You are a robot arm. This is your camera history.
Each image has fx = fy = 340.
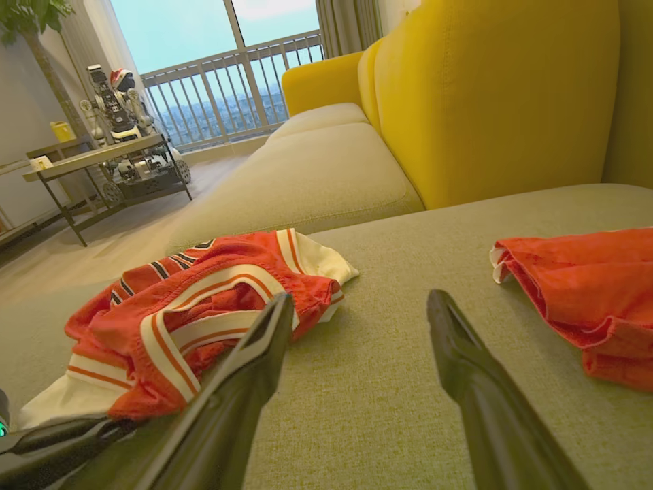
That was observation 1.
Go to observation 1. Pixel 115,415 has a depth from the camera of 0.22 m.
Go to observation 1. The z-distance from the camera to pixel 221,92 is 3.78 m.
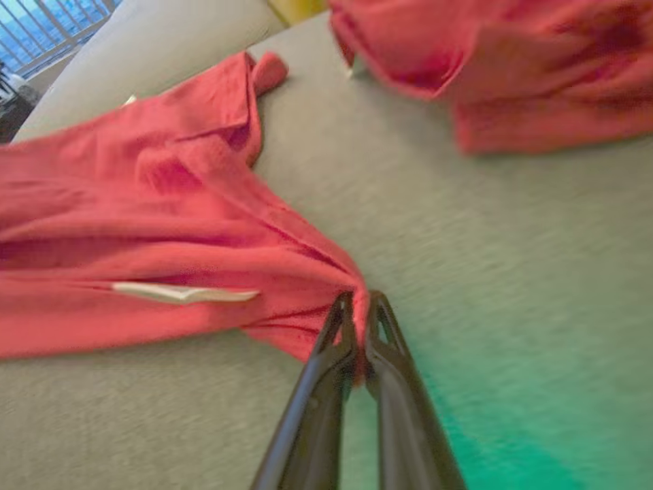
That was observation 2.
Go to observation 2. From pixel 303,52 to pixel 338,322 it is 0.25 m.
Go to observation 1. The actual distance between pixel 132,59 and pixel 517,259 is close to 4.51 m.
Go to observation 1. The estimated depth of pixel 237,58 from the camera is 3.64 m.
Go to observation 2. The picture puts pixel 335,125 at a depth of 0.19 m.
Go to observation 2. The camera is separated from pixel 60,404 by 0.14 m.
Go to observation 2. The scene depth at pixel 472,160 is 0.14 m.
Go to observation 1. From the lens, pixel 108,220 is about 2.53 m away.
